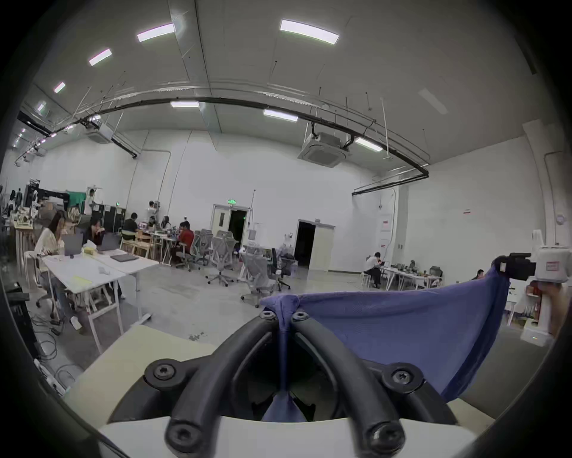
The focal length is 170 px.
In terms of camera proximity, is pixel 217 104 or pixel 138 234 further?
pixel 217 104

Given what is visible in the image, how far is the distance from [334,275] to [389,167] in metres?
5.753

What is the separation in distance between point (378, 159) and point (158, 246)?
899.0 cm

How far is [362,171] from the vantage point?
25.396ft

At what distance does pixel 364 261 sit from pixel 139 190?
11.238 metres

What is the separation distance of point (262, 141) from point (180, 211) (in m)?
4.665

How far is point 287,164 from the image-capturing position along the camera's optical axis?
7044mm

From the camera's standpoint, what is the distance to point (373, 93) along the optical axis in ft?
10.310

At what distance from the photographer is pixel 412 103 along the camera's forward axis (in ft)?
9.476

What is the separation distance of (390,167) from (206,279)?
856.7 cm

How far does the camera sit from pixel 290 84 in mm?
3494

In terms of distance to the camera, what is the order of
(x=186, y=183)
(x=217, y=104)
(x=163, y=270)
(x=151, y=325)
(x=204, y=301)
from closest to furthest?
(x=151, y=325), (x=204, y=301), (x=163, y=270), (x=217, y=104), (x=186, y=183)

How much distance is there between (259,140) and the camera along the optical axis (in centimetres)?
680.8

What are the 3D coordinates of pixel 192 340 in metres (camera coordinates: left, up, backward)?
(1.047, -1.234, -1.448)

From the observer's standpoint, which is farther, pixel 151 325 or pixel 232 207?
pixel 232 207

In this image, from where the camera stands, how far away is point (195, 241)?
409.1cm

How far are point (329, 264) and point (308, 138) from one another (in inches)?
219.54

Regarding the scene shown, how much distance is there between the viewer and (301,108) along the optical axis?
4366 mm

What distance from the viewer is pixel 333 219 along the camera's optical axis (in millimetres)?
7436

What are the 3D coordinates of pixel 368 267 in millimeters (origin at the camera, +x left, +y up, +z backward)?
(-2868, -1326, -5404)

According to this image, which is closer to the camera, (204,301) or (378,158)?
(204,301)

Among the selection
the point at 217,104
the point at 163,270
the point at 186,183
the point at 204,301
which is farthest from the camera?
the point at 186,183

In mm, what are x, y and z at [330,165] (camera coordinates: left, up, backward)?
(-1178, 1698, -4159)
